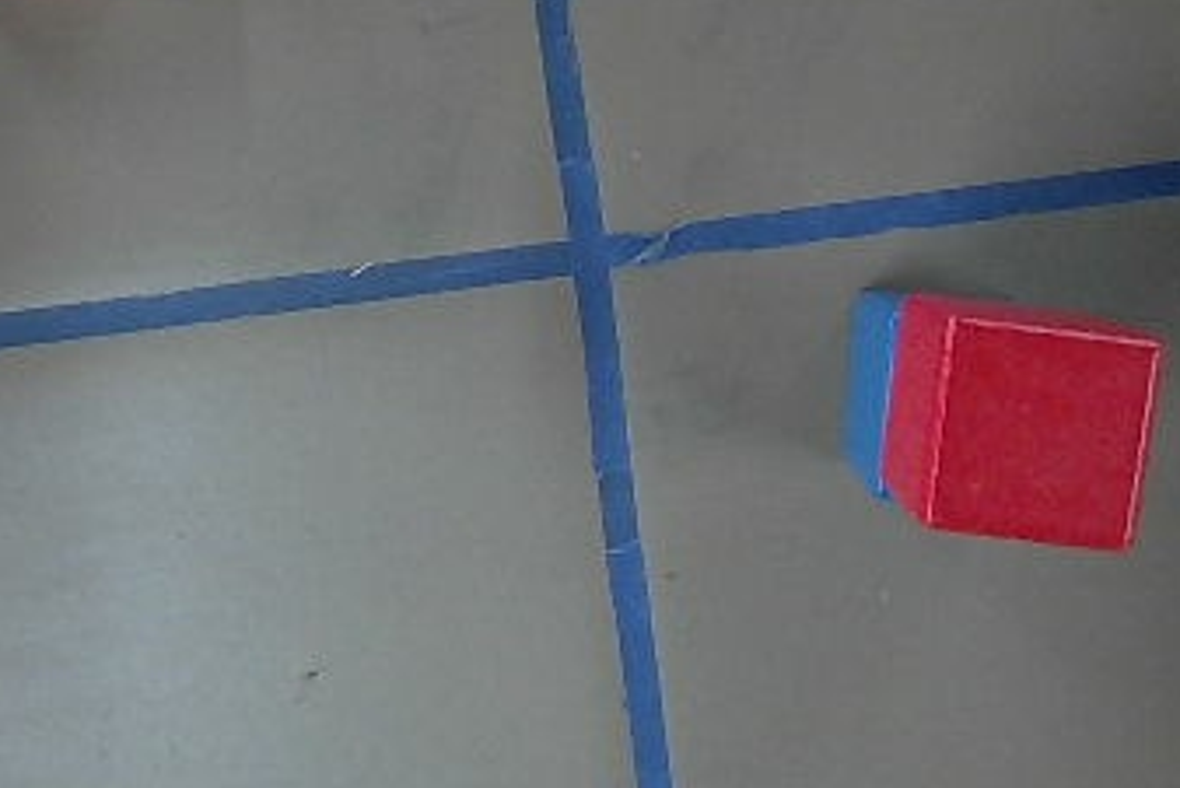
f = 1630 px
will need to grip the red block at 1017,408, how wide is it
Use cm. About 5.8 centimeters
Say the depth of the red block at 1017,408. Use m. About 0.361 meters
